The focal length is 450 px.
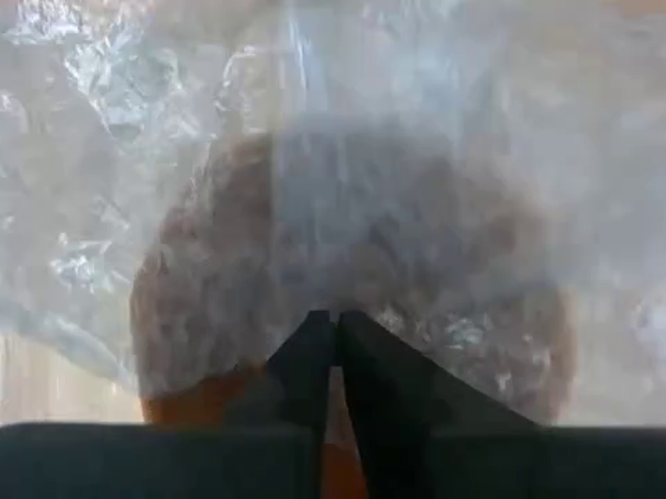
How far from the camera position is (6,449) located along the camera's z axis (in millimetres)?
32

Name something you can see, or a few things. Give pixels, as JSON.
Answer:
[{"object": "brown-orange mug", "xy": [351, 279]}]

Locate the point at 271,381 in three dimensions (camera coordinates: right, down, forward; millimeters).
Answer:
(-10, 20, 68)

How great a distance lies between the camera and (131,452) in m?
0.03

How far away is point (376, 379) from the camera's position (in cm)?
7.7

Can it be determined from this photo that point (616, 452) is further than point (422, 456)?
No

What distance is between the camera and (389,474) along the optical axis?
73 millimetres

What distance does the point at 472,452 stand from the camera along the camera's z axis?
0.05 meters

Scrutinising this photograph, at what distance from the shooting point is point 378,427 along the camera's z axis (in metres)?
0.08

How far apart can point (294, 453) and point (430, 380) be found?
0.136 ft

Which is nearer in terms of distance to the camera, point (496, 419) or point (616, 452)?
point (616, 452)

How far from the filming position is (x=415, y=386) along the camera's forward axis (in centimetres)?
6.9

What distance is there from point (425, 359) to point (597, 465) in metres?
0.04

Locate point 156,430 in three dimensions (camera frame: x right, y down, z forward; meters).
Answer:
(-0.014, 0.014, 0.034)

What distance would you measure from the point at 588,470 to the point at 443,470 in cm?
2.0

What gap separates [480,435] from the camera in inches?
1.81

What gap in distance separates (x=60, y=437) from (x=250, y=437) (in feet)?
0.05
